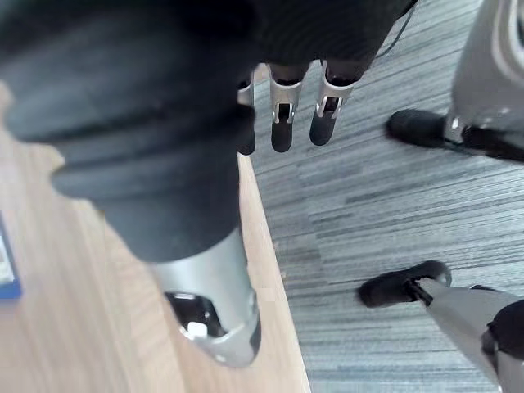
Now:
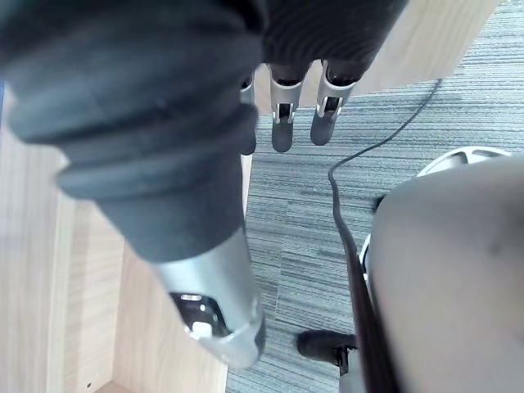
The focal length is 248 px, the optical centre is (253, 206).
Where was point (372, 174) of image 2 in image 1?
[370, 103]
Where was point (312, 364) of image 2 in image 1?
[384, 313]
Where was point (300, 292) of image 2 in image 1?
[344, 247]
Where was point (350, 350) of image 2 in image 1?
[419, 281]
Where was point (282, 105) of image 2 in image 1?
on the gripper
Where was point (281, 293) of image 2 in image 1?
[325, 256]
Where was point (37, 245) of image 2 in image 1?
[73, 266]
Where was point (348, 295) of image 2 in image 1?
[393, 230]
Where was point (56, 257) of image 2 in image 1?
[98, 270]
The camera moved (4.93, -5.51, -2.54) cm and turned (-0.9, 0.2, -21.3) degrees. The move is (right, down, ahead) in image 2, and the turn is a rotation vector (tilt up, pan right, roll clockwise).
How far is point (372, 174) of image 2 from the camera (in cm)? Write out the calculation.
Same point in image 1: (370, 103)
Lens distortion: small
Without the rotation = (370, 103) rotated by (0.9, -0.2, 21.3) degrees = (400, 148)
Parallax in x = 400 - 372 = 28 px
Pixels from centre = 400 - 253 = 147 px
Depth = (focal length * move right - pixels from centre * move ahead) / parallax = (248 * 4.93 - 147 * (-2.54)) / 28 = (1222.64 - (-373.38)) / 28 = 1596.02 / 28 = 57.0 cm
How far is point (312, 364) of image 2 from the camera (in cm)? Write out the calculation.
Same point in image 1: (384, 313)
Lens distortion: small
Without the rotation = (384, 313) rotated by (0.9, -0.2, 21.3) degrees = (335, 348)
Parallax in x = 335 - 312 = 23 px
Pixels from centre = 335 - 253 = 82 px
Depth = (focal length * move right - pixels from centre * move ahead) / parallax = (248 * 4.93 - 82 * (-2.54)) / 23 = (1222.64 - (-208.28)) / 23 = 1430.92 / 23 = 62.2 cm
